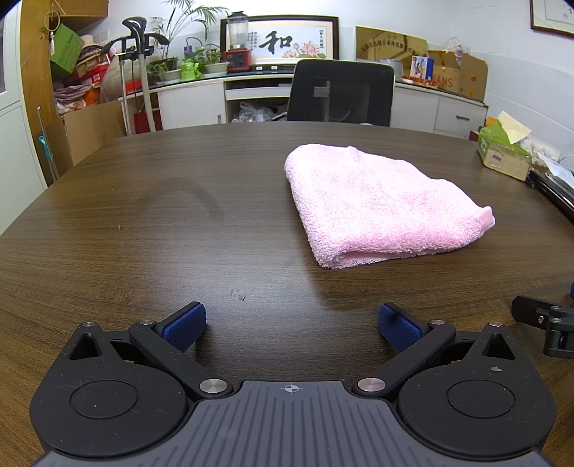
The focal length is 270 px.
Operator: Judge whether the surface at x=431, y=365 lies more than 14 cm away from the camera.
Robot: No.
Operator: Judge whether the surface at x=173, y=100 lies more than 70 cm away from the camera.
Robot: Yes.
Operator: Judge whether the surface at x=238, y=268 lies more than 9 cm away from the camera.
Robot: Yes.
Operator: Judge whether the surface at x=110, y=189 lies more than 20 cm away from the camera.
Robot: Yes.
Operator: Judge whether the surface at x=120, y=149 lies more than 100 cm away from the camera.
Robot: No.
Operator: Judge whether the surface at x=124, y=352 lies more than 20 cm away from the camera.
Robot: No.
